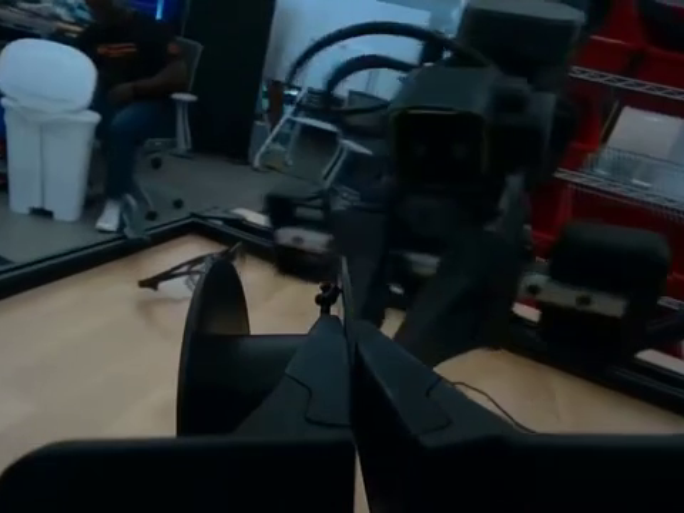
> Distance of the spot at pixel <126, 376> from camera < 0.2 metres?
no
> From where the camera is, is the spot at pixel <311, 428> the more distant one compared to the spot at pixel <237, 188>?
no
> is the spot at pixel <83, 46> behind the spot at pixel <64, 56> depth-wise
yes
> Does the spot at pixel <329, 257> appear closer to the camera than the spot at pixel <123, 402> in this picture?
yes
